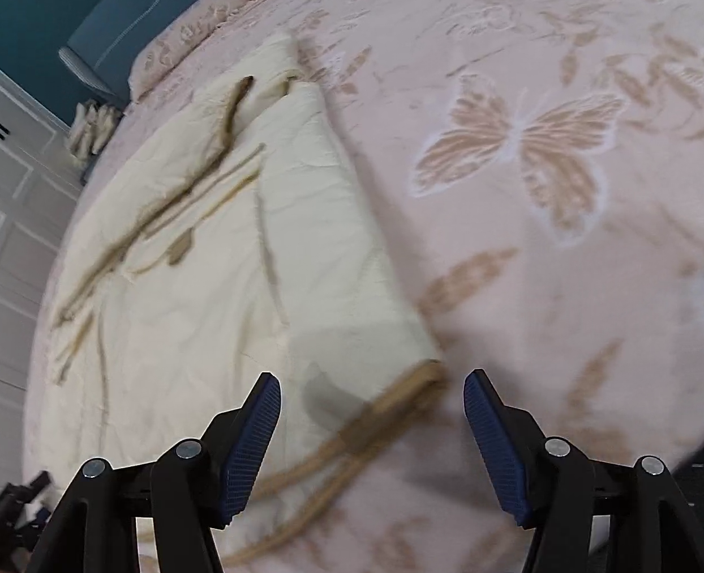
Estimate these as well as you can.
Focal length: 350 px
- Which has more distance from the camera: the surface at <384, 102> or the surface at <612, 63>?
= surface at <384, 102>
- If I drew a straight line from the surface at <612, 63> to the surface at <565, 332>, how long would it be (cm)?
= 17.5
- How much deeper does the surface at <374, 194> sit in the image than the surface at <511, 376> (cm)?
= 7.0
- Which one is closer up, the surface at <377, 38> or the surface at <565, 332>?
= surface at <565, 332>
